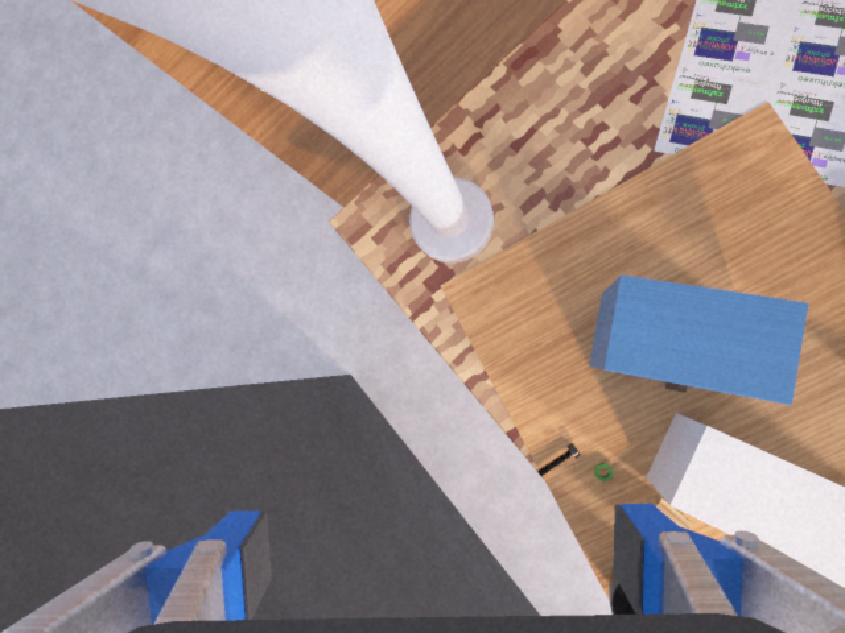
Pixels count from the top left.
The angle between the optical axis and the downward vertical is 13 degrees.
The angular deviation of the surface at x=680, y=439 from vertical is 0 degrees.
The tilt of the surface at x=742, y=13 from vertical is 90 degrees.
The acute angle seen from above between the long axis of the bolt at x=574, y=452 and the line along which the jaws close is 34 degrees.
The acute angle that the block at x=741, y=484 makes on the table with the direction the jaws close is 26 degrees.
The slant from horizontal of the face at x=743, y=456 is 0 degrees.
